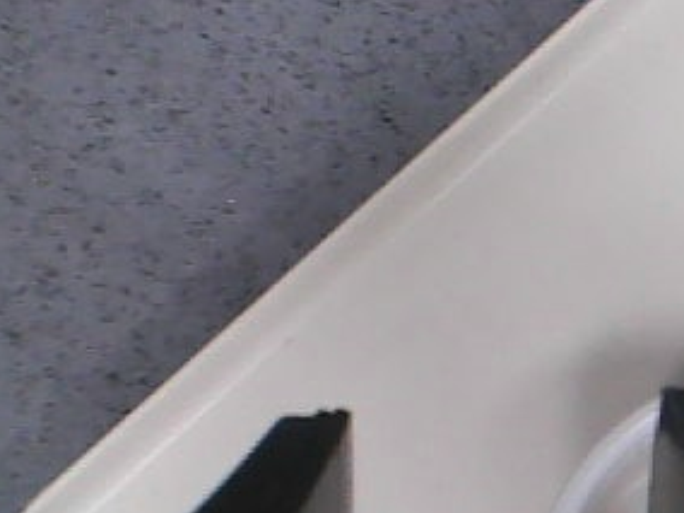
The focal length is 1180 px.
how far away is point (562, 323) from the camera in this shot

0.306 meters

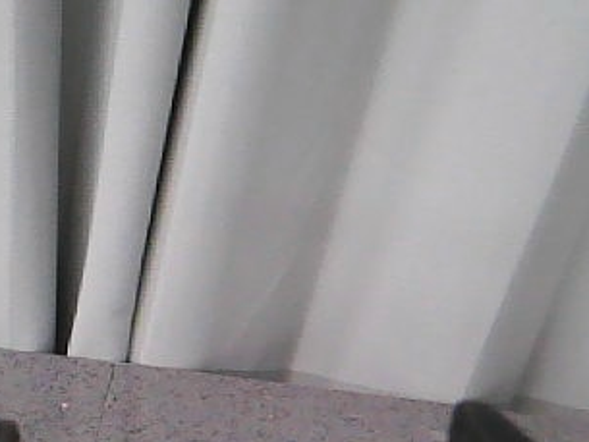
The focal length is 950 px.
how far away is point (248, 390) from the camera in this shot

0.647 meters

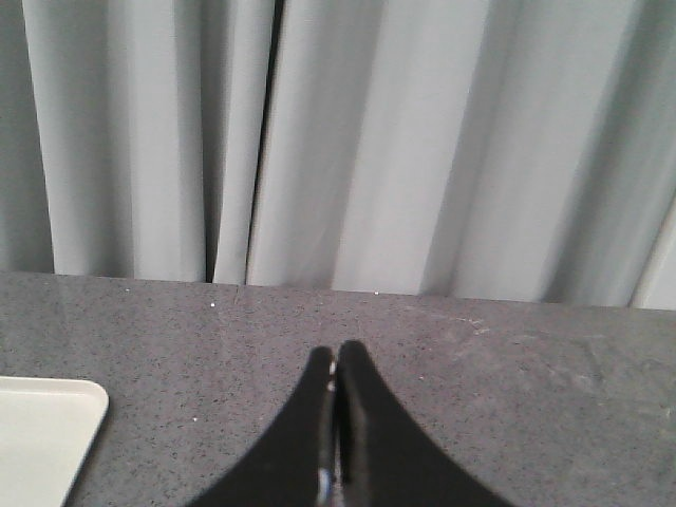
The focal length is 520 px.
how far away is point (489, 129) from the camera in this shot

0.642 meters

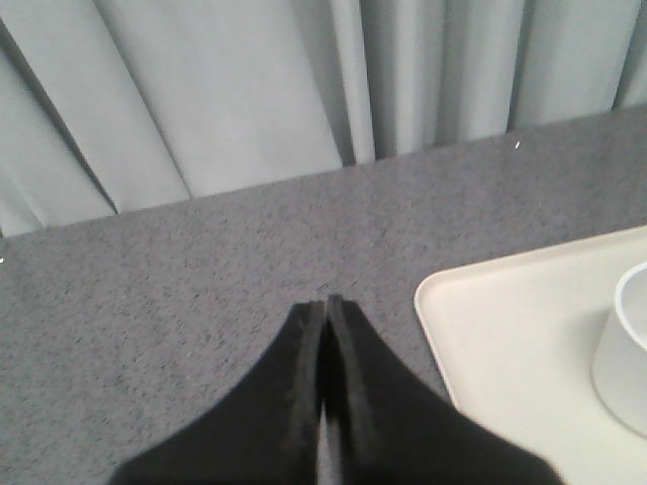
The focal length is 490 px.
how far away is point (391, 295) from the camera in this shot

0.461 meters

